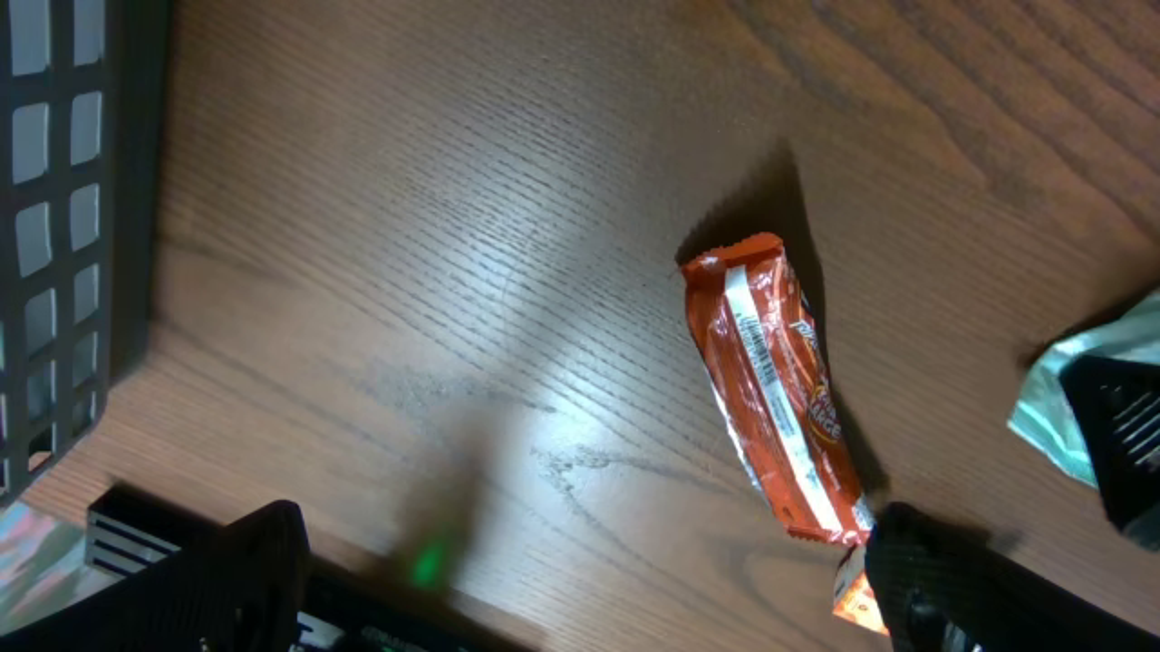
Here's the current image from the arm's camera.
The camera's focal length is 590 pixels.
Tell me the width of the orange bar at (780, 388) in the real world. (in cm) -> 4.5 cm
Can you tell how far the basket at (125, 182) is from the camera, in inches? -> 9.9 in
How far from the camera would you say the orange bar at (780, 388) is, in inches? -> 9.7 in
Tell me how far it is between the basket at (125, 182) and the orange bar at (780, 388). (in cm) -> 29.4 cm
